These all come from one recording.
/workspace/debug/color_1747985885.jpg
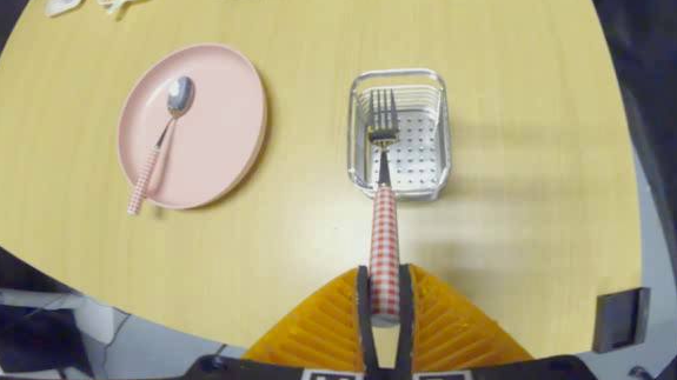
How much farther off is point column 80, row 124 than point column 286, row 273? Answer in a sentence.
Taking point column 286, row 273 as the reference, point column 80, row 124 is farther away by 101 mm.
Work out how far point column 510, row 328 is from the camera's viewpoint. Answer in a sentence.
The distance from the camera to point column 510, row 328 is 311 mm.
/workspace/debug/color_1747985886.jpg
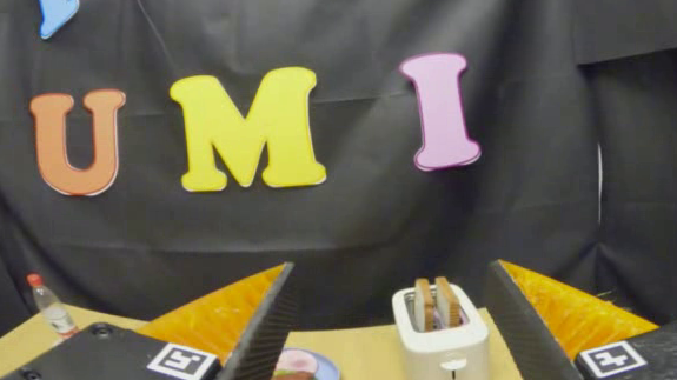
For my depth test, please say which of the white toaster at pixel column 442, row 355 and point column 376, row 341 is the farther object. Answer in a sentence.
Of the white toaster at pixel column 442, row 355 and point column 376, row 341, the one farther from the camera is point column 376, row 341.
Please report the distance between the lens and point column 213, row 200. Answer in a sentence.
Point column 213, row 200 appears at a camera distance of 866 mm.
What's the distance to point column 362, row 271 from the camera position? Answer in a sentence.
Point column 362, row 271 lies at roughly 889 mm from the camera.
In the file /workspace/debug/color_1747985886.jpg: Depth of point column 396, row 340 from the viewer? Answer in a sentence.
The depth at point column 396, row 340 is 744 mm.
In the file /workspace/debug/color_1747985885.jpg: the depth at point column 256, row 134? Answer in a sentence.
Point column 256, row 134 has a depth from the camera of 391 mm.
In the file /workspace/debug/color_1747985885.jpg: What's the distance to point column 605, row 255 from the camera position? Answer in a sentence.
The range from the camera to point column 605, row 255 is 300 mm.
